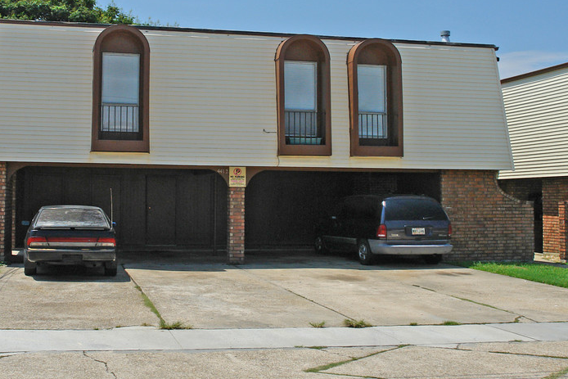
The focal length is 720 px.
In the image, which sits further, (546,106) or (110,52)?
(546,106)

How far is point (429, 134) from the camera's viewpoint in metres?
18.7

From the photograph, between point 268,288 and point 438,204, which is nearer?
point 268,288

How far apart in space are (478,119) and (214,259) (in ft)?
25.9

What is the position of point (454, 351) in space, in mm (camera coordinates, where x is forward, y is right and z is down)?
(8664, 1998, 1895)

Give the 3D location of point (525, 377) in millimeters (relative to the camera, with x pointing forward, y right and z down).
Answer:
(7606, 2462, 1920)

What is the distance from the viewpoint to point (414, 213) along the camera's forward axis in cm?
1708

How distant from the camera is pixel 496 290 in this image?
1389 cm

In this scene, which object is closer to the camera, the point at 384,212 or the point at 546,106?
the point at 384,212

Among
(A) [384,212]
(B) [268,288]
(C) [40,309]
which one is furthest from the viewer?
(A) [384,212]

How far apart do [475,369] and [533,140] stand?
15.7 meters

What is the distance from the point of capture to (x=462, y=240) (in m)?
18.9

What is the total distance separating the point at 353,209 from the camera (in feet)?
61.3

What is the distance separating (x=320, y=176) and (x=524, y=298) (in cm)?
1085

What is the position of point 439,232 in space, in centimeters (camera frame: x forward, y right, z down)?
(1705, 361, 98)

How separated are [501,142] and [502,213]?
188cm

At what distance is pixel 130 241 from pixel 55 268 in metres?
5.97

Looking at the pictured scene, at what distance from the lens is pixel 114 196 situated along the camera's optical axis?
69.5 ft

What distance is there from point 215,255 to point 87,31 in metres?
7.04

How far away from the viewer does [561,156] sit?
2095cm

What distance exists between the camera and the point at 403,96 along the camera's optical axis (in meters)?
18.6

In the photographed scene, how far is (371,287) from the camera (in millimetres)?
13911

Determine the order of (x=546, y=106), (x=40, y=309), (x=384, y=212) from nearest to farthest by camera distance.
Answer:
(x=40, y=309) → (x=384, y=212) → (x=546, y=106)
